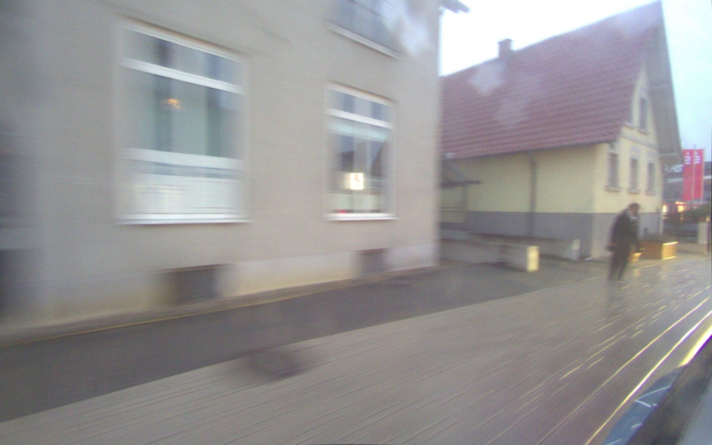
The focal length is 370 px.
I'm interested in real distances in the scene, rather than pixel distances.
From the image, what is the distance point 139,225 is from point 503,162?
13.3 m

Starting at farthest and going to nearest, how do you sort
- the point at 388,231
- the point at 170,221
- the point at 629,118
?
the point at 629,118
the point at 388,231
the point at 170,221

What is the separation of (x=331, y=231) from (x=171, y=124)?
312cm

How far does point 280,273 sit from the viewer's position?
6.14 m

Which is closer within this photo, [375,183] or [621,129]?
[375,183]

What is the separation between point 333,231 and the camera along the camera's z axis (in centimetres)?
688

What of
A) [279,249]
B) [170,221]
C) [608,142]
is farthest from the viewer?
[608,142]

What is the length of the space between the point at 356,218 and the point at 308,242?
1196 millimetres

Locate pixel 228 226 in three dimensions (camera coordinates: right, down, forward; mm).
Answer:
(-1838, 112, 5510)

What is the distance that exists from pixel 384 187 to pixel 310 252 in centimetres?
255

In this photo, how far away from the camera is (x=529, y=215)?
1363cm

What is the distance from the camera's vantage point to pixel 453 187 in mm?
16375

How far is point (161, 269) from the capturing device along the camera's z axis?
492 cm

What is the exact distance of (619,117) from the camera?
38.5 ft

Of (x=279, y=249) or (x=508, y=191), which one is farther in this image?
(x=508, y=191)

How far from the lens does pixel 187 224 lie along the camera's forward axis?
16.8 feet

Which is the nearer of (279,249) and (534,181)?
(279,249)

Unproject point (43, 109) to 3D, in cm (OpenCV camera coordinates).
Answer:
(-337, -115, 403)

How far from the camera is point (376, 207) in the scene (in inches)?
315

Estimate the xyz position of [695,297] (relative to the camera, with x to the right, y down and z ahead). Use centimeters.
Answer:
(626, 138, 669)

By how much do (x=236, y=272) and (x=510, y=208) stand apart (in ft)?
39.0

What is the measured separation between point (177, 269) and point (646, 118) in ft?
59.6

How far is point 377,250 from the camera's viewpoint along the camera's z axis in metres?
7.94
